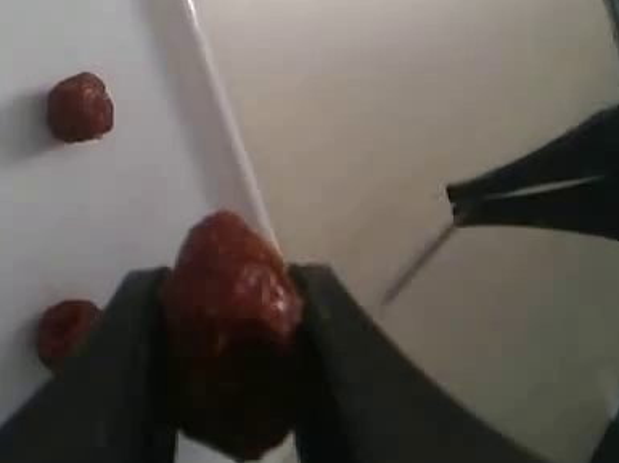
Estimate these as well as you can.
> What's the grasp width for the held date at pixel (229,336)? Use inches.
around 0.7 inches
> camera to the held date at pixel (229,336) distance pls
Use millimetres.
around 100 millimetres
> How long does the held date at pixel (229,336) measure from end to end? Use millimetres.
around 34 millimetres
